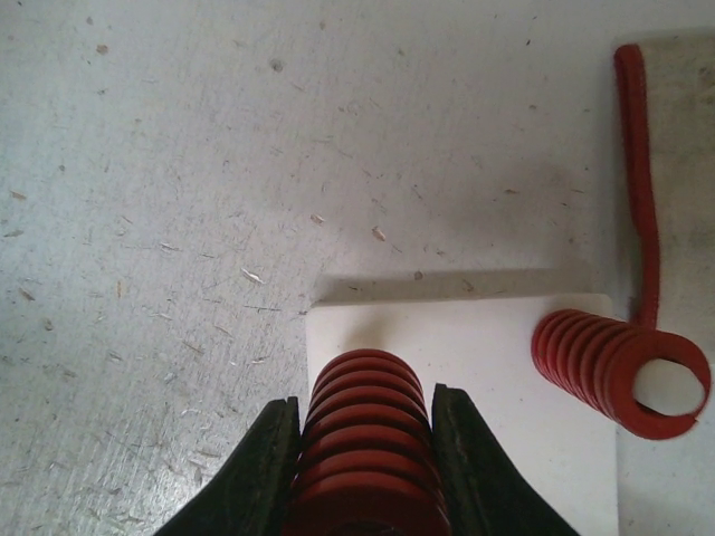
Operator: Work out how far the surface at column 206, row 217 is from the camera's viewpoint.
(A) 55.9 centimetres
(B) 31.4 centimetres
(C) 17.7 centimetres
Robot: C
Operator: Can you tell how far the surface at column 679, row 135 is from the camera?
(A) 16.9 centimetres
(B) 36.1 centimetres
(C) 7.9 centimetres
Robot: A
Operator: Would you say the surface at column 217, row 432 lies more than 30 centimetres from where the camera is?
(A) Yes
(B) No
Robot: B
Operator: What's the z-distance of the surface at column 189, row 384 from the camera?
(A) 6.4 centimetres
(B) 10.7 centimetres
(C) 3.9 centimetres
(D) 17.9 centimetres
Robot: D
